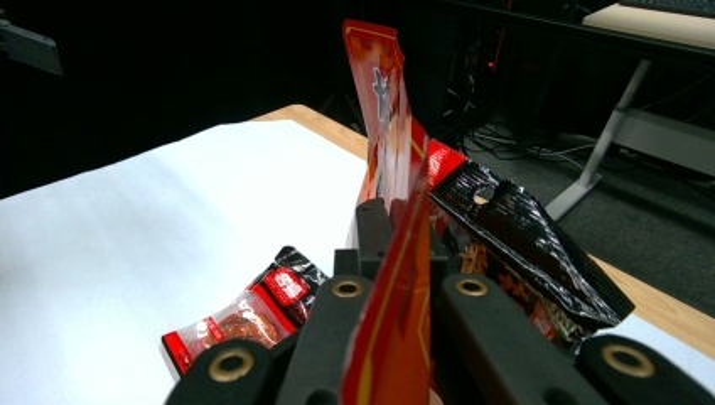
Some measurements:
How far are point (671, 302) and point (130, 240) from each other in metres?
0.616 meters.
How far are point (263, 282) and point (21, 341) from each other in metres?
0.219 meters.
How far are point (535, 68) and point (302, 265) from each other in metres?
1.573 meters.
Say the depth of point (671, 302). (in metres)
0.398 meters.
